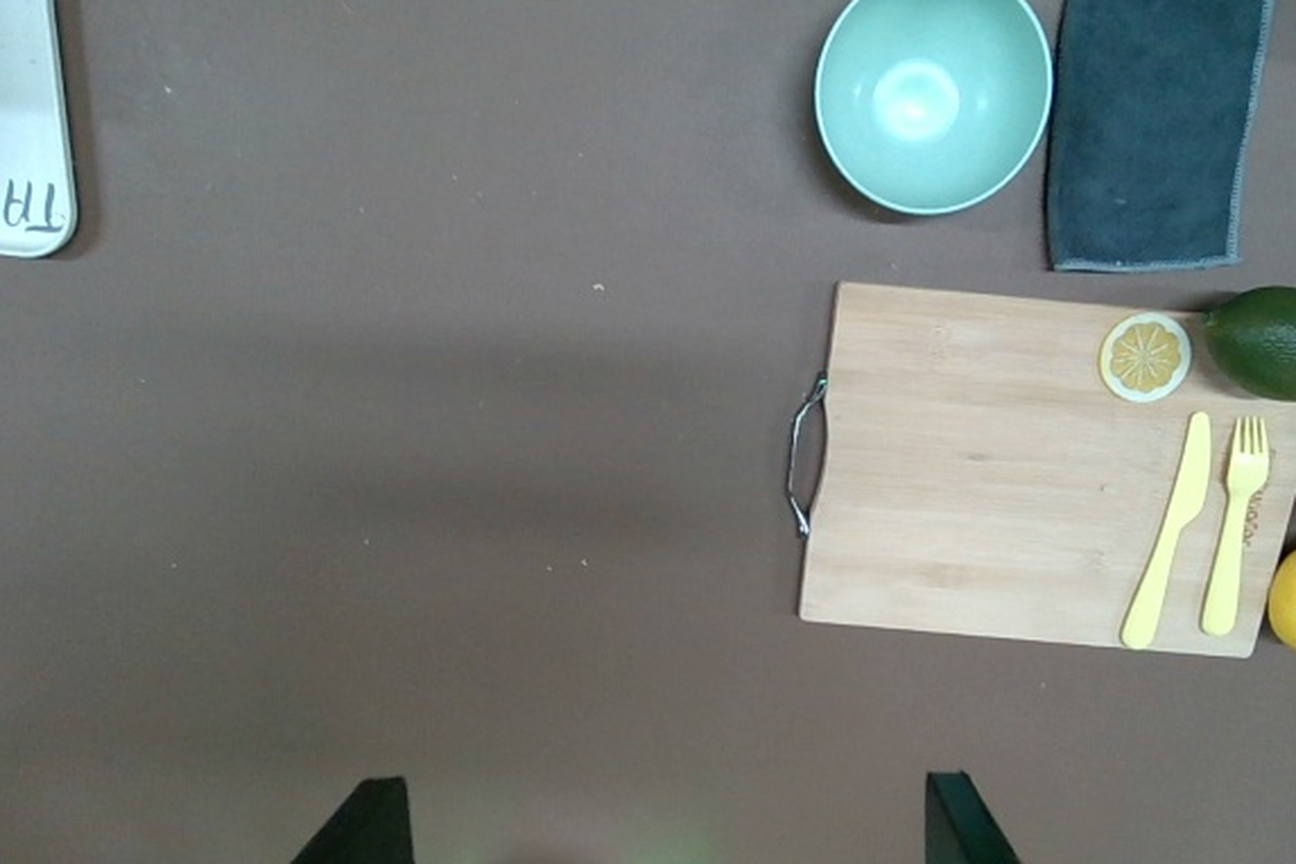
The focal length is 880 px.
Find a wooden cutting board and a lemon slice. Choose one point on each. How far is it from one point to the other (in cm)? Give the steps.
Wooden cutting board: pixel (991, 494), depth ~ 59.6 cm
Lemon slice: pixel (1147, 347), depth ~ 56.5 cm
Difference across the image ~ 13.4 cm
Depth difference = 59.6 - 56.5 = 3.1 cm
Total distance = sqrt(difference across the image**2 + depth difference**2) = sqrt(13.4**2 + 3.1**2) = 13.8 cm
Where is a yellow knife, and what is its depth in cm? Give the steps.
Location: (1188, 494)
Edge pixels: (1136, 648), (1210, 420)
Apparent size = sqrt((1210 - 1136)**2 + (648 - 420)**2) = 240 px
Real size ~ 16.8 cm
Distance = focal length * real size / apparent size = 880 * 16.8 / 240 = 61.6 cm
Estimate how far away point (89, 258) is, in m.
0.570
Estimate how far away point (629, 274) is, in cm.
56.9
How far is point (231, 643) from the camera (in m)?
0.643
